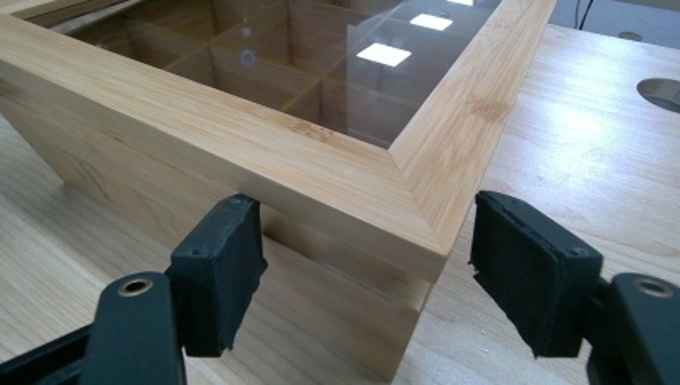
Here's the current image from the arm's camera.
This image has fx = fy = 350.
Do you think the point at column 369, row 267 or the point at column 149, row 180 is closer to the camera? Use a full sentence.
Out of the point at column 369, row 267 and the point at column 149, row 180, closest to the camera is the point at column 369, row 267.

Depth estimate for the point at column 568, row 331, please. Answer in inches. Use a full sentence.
Relative to the camera, the point at column 568, row 331 sits at a depth of 2.7 inches.

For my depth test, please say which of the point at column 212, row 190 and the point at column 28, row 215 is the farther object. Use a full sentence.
Out of the point at column 212, row 190 and the point at column 28, row 215, the one further from the camera is the point at column 28, row 215.

